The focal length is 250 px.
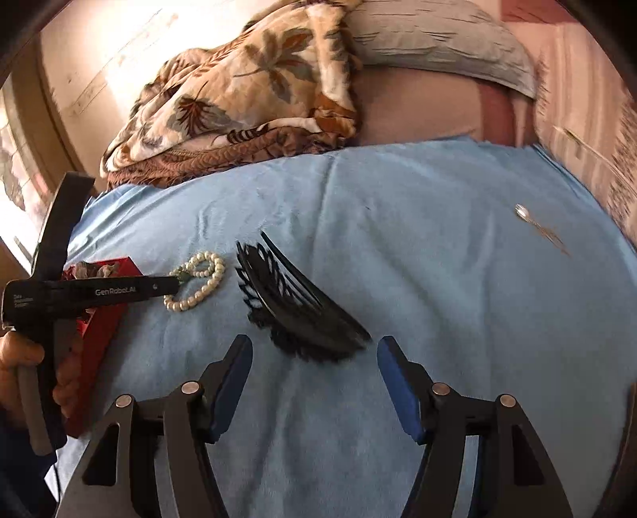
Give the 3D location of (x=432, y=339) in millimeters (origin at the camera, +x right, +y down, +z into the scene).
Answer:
(80, 44, 147)

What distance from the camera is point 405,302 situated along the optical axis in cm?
17.2

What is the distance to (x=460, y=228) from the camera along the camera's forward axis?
0.676 feet

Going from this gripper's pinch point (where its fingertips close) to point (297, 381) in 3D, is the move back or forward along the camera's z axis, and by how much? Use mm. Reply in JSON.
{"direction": "forward", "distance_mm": 23}

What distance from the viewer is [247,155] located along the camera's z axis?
1.398 ft

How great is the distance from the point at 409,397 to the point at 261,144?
0.459 meters

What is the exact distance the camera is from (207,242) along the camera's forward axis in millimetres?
278

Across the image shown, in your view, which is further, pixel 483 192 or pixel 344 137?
pixel 344 137

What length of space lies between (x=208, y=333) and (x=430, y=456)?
18.9cm

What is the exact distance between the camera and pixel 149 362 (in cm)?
18.0

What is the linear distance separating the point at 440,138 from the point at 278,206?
34.1 cm

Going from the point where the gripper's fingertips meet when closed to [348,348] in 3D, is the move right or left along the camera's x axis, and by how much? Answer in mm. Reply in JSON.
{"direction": "right", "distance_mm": 20}

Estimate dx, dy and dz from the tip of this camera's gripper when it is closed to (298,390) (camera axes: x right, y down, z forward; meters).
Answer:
(-0.012, 0.039, 0.018)

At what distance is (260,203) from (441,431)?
30.9 cm

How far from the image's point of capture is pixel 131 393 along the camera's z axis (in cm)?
15.8

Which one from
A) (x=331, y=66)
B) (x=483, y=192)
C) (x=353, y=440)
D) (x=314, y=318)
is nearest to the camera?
(x=353, y=440)

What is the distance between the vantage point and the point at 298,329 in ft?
0.485

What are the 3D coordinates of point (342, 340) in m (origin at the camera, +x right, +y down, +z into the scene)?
(0.017, 0.040, 0.146)

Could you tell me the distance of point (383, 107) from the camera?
356mm

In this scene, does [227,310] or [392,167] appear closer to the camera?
[227,310]

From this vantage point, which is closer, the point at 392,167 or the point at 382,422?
the point at 382,422

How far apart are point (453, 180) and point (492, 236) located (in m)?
0.110

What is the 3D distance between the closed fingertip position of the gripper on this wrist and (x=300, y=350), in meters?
0.042

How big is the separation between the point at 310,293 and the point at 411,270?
8.6cm

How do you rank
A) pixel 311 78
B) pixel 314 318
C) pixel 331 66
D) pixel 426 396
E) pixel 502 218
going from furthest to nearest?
pixel 311 78, pixel 331 66, pixel 502 218, pixel 314 318, pixel 426 396

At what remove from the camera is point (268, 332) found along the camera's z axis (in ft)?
0.596

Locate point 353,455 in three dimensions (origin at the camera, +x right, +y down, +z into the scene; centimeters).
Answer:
(2.2, 10.4, 11.2)
